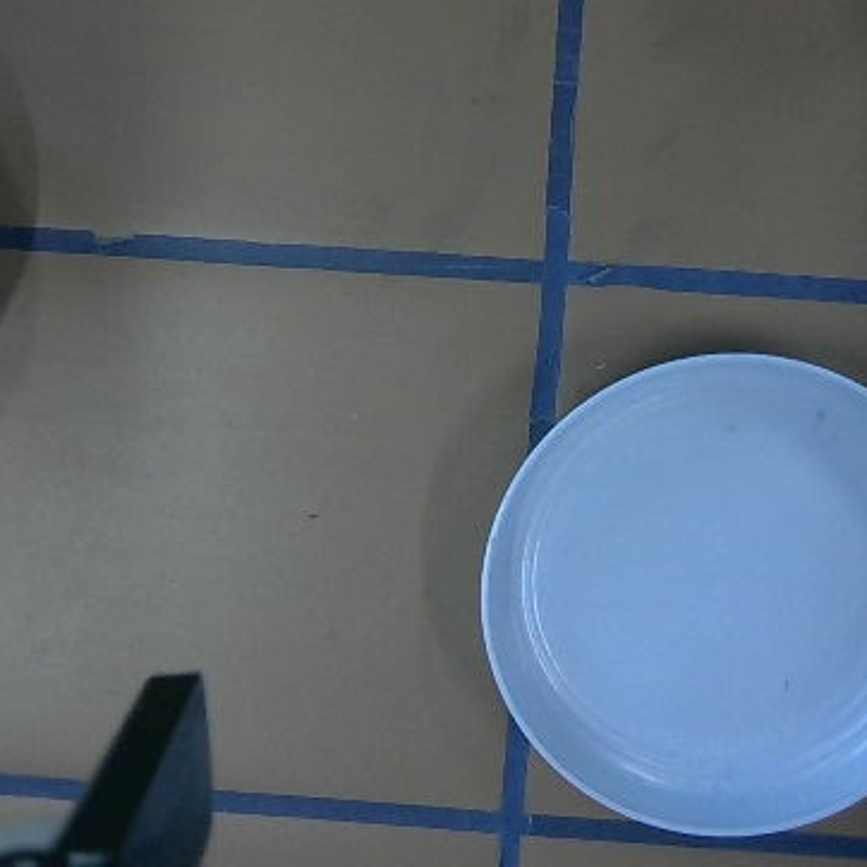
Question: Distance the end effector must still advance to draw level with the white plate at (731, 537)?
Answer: 30.1 cm.

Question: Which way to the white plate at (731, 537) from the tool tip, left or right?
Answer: Right.

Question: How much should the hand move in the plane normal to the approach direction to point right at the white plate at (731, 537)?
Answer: 10.2 cm right and 7.9 cm down.

